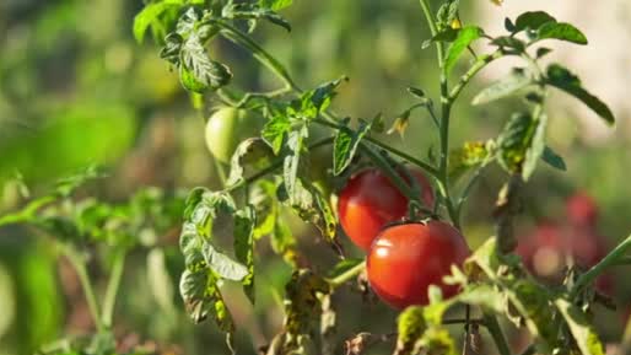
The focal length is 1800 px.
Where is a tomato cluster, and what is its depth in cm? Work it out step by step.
Location: (399, 243)
Edge pixels: (352, 177), (443, 296)
Apparent size = √((443 - 352)² + (296 - 177)²) = 150 px
Physical size ≈ 9.0 cm
Depth = focal length × physical size / apparent size = 1800 × 9.0 / 150 = 108.0 cm
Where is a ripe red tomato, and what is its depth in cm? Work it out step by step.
Location: (414, 262)
Edge pixels: (370, 283), (463, 237)
Apparent size = √((463 - 370)² + (283 - 237)²) = 104 px
Physical size ≈ 6.2 cm
Depth = focal length × physical size / apparent size = 1800 × 6.2 / 104 = 107.3 cm
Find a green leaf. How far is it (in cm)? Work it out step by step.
Location: (246, 247)
Edge pixels: (243, 209), (251, 301)
Apparent size = √((251 - 243)² + (301 - 209)²) = 92 px
Physical size ≈ 5.5 cm
Depth = focal length × physical size / apparent size = 1800 × 5.5 / 92 = 107.6 cm
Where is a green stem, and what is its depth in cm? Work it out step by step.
Location: (85, 285)
Edge pixels: (68, 246), (103, 331)
Apparent size = √((103 - 68)² + (331 - 246)²) = 92 px
Physical size ≈ 7.4 cm
Depth = focal length × physical size / apparent size = 1800 × 7.4 / 92 = 144.8 cm
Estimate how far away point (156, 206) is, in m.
1.444
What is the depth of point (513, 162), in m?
0.956
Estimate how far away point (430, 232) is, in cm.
108.3
